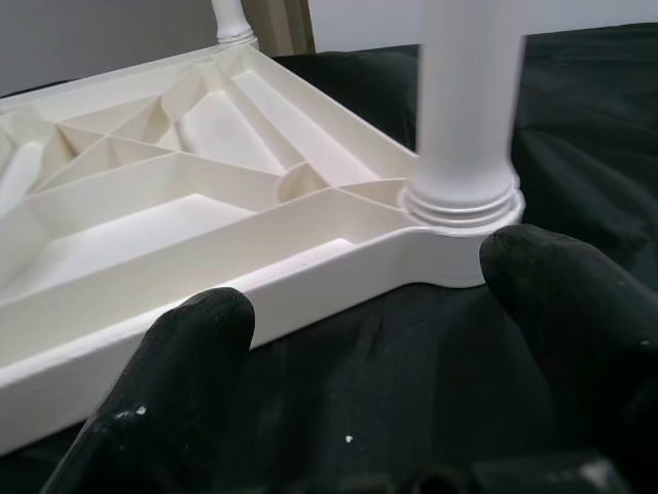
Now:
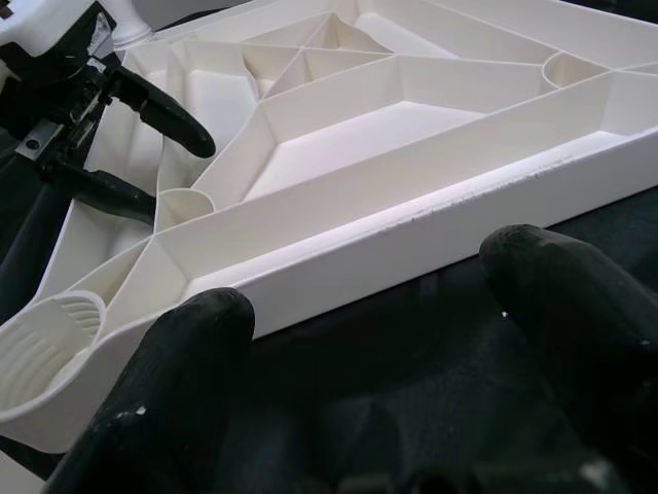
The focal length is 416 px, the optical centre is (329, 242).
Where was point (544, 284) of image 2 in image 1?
on the gripper
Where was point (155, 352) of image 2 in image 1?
on the gripper
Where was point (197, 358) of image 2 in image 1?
on the gripper
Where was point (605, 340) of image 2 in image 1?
on the gripper
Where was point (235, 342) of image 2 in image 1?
on the gripper
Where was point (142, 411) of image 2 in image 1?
on the gripper
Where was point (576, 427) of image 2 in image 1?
on the gripper
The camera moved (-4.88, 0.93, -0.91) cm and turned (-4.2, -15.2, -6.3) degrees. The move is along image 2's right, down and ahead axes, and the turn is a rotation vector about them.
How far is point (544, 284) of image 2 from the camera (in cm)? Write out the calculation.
Same point in image 1: it moves with the camera, so can't triangulate
Depth by eye ≈ 7.5 cm
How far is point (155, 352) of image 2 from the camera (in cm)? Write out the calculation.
Same point in image 1: it moves with the camera, so can't triangulate
Depth by eye ≈ 6.7 cm
